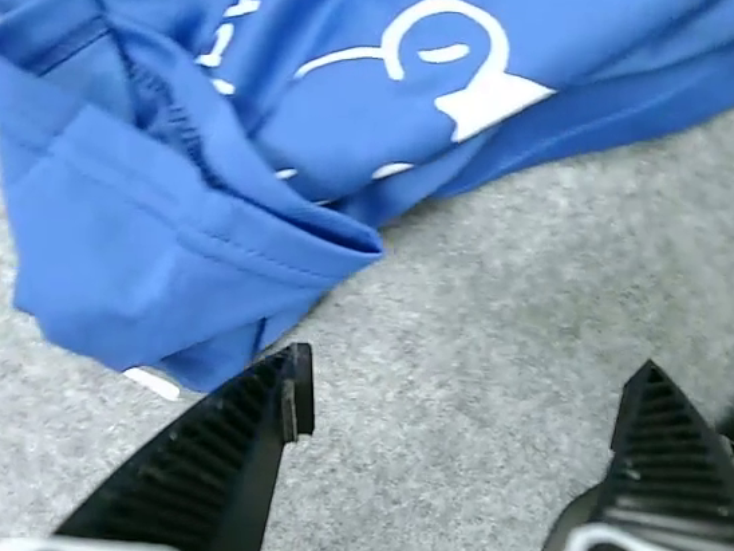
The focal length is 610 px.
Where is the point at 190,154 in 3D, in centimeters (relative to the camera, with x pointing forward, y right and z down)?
(15.2, -4.5, -3.1)

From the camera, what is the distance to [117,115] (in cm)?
15.8

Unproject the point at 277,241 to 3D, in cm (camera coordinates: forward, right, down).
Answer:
(14.0, -2.1, -0.8)

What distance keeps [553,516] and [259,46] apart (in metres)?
0.198

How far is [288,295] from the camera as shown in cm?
15.2

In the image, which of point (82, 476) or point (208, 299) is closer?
point (208, 299)

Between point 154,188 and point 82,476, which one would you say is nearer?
point 154,188

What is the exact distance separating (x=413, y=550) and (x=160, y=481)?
17.4cm

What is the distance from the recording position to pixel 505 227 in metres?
0.204

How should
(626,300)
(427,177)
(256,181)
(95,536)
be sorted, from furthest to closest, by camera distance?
(626,300)
(427,177)
(256,181)
(95,536)

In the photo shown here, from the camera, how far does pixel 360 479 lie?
0.229 meters

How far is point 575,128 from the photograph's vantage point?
17.6 centimetres

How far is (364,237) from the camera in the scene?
0.481 ft

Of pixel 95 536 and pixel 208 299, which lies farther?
pixel 208 299

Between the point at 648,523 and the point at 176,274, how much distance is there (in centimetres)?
10.7

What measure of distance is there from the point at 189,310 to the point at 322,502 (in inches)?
4.52

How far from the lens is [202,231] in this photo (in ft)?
0.453

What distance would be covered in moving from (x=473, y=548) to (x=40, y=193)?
0.198 m

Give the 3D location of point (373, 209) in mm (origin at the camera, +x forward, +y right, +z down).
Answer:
(172, 2, -19)

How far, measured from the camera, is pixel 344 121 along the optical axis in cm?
14.7

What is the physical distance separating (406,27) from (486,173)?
5.2 centimetres

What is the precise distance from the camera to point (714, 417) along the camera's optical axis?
228mm

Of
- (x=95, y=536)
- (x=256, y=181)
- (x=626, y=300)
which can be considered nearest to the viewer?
(x=95, y=536)
